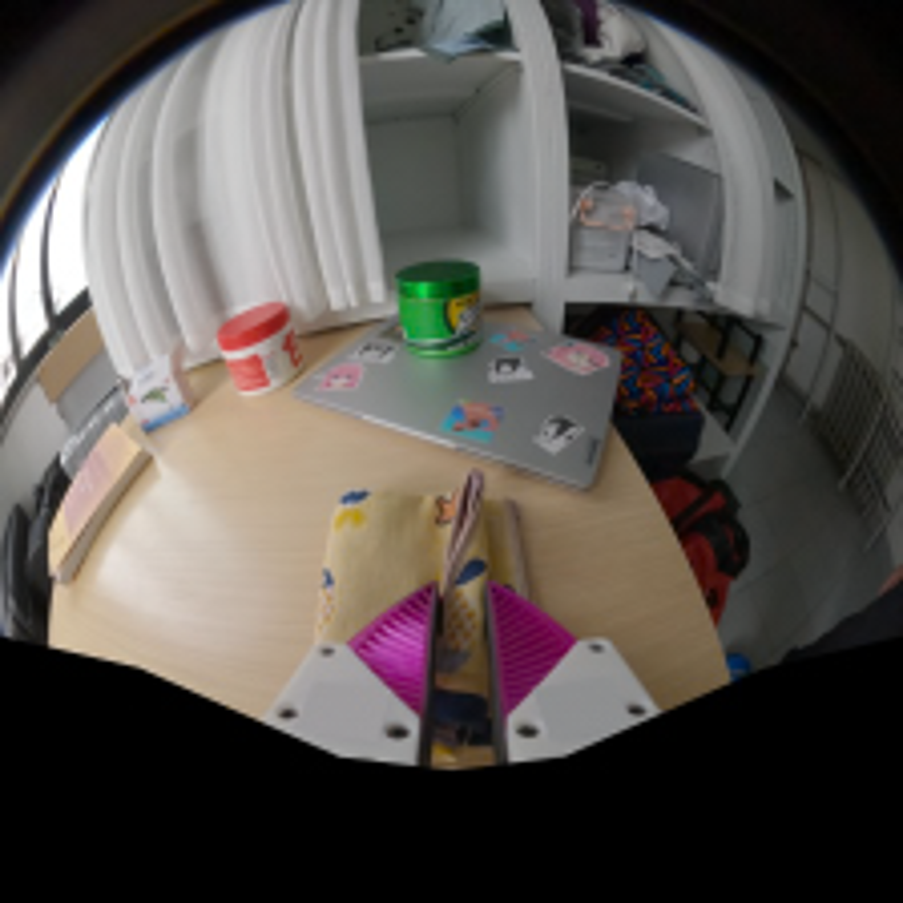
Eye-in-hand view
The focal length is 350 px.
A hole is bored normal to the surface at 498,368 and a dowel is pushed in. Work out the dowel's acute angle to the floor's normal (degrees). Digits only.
2

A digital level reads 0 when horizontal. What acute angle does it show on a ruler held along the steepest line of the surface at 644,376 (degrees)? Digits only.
24

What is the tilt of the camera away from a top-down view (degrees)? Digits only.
45

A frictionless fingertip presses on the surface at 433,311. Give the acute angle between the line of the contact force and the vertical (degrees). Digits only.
89

